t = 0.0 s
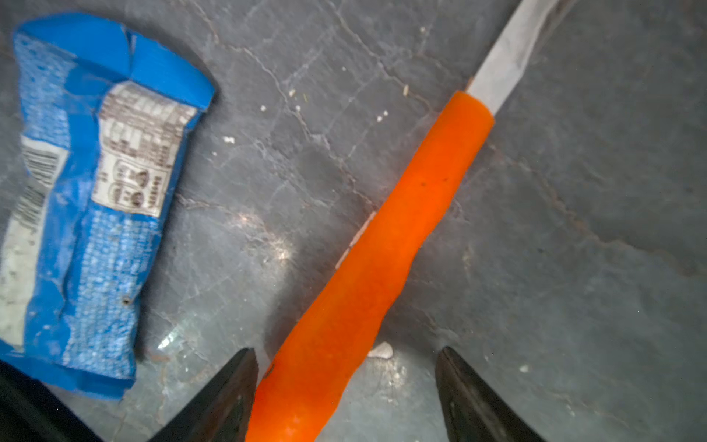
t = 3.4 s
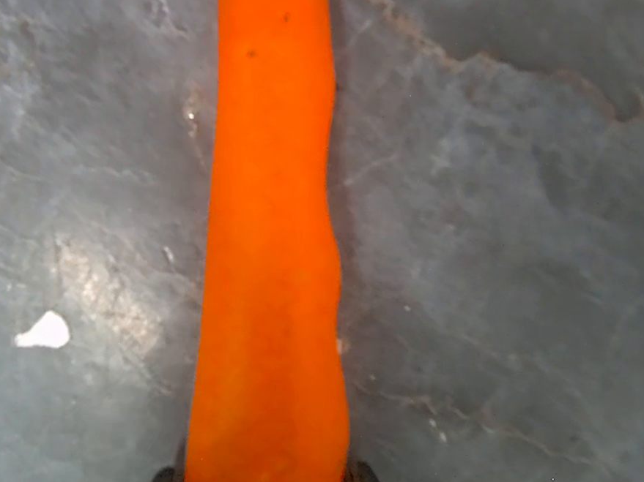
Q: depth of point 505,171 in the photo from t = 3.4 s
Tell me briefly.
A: 9.0 cm, roughly.
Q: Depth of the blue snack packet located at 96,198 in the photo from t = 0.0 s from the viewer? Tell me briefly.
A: 8.2 cm or so.
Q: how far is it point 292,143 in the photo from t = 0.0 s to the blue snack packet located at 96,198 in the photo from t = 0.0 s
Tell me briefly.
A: About 6.7 cm apart.
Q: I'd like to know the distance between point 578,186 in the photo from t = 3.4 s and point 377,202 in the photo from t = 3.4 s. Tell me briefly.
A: About 3.5 cm apart.
